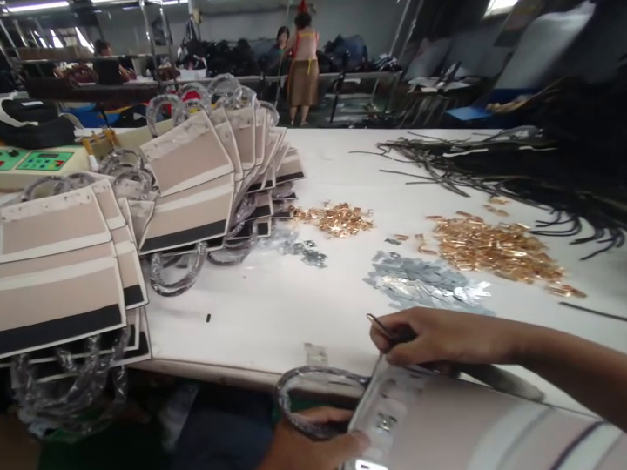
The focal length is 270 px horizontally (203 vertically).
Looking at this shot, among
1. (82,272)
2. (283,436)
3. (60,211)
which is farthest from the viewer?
(60,211)

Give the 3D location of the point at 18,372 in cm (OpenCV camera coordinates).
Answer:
(-36.0, 22.8, 22.7)

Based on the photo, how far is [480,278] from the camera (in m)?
0.612

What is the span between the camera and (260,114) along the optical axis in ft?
2.038

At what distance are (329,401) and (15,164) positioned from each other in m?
1.043

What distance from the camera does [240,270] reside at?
1.722ft

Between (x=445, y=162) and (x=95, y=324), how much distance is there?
4.230 ft

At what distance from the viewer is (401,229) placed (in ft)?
2.452

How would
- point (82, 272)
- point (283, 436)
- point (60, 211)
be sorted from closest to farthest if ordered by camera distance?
point (283, 436), point (82, 272), point (60, 211)

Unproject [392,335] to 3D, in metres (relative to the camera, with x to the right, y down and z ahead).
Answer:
(0.085, 0.155, 0.339)

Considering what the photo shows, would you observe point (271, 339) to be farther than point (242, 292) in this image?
No

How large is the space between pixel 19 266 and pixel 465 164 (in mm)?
1333

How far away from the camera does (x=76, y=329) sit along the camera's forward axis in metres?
0.320

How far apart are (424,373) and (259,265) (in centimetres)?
34.2

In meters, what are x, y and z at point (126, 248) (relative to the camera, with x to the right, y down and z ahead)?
(-0.318, 0.028, 0.406)

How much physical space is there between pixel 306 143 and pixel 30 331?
140.8cm

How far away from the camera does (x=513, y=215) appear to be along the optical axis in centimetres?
88.1

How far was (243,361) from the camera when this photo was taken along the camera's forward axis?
0.352 m

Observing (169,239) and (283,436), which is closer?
(283,436)

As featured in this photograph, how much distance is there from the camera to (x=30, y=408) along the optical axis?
0.673ft

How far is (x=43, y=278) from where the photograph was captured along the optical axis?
1.032ft

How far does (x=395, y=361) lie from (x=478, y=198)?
801 millimetres

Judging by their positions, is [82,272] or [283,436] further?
[82,272]
